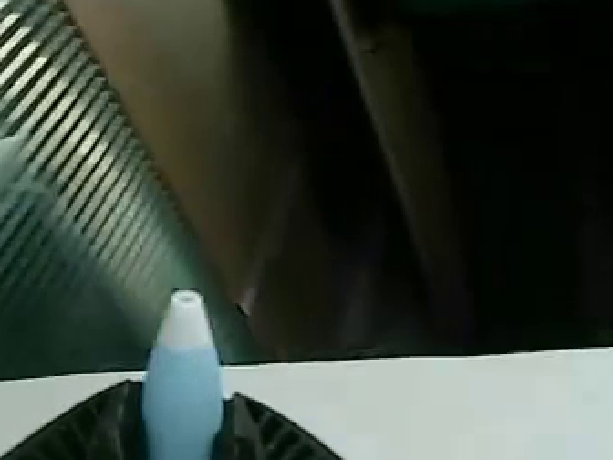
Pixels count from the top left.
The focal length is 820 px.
<question>Is the spot at pixel (31, 422) or the spot at pixel (566, 406) the nearer one?</question>
<answer>the spot at pixel (566, 406)</answer>
<question>What distance separates the spot at pixel (168, 444) from the camera?</question>
<answer>5.0 in</answer>
<question>camera to the spot at pixel (97, 415) distance pls</question>
<answer>4.7 in</answer>
<question>Compared to the spot at pixel (604, 386), how much farther from the lens is the spot at pixel (276, 395)?</question>
<answer>3.1 in</answer>
<question>Tell me the distance from the viewpoint to the spot at pixel (15, 356).</question>
<answer>41.4 in</answer>
<question>how far apart the spot at pixel (276, 395) and the spot at pixel (604, 386)</question>
<answer>8.4 in</answer>
